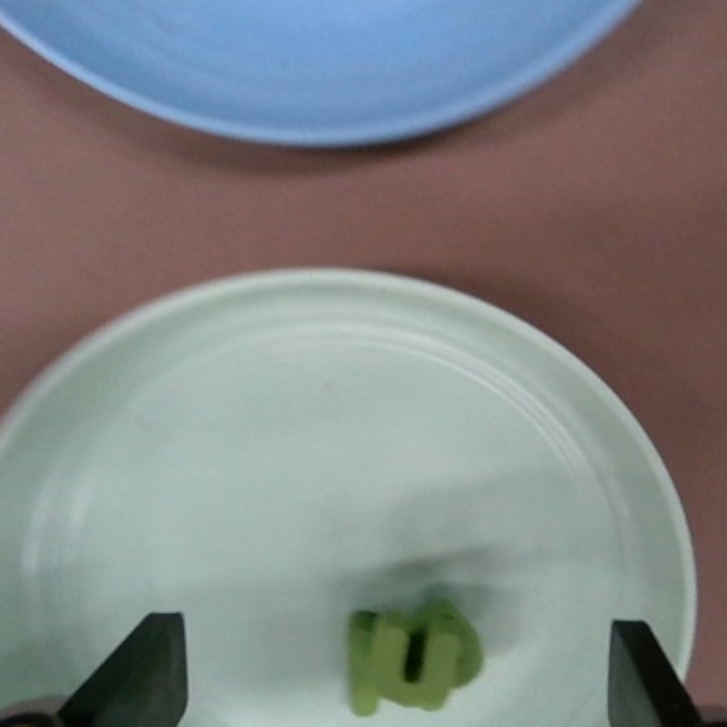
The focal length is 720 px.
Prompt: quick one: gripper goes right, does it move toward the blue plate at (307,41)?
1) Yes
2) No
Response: 2

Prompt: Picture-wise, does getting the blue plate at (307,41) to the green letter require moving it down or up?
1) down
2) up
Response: 1

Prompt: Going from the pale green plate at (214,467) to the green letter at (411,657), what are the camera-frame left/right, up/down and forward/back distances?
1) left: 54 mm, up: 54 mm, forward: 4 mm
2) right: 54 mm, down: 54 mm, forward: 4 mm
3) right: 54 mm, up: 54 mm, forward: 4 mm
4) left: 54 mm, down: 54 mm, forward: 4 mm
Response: 2

